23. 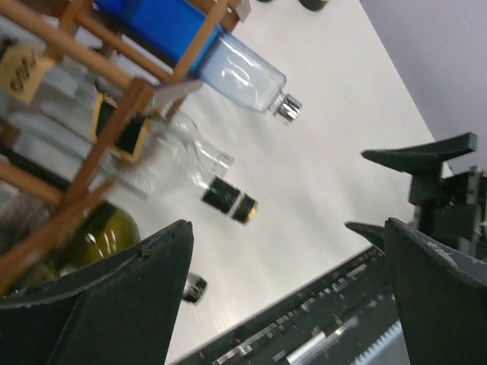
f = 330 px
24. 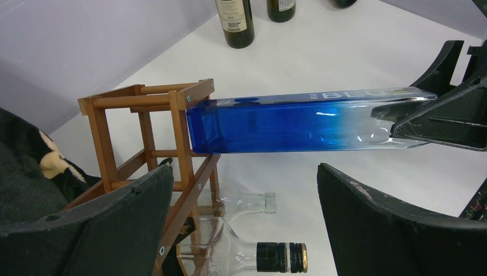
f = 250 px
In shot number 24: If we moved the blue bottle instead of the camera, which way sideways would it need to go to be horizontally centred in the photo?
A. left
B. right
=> A
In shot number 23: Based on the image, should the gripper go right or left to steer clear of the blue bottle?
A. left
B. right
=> B
